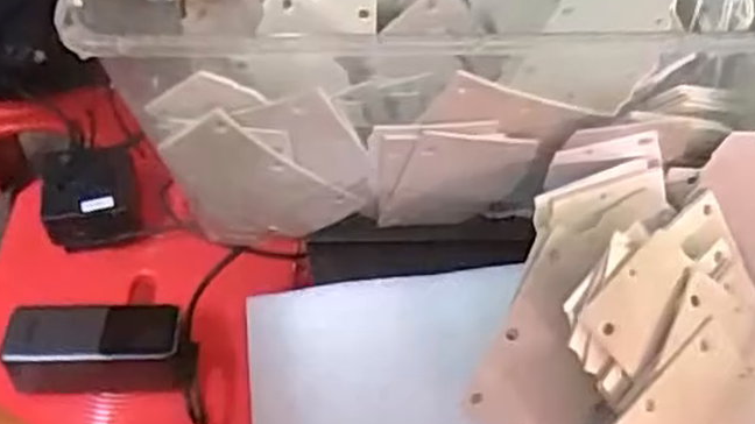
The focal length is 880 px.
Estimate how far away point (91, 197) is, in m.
0.742
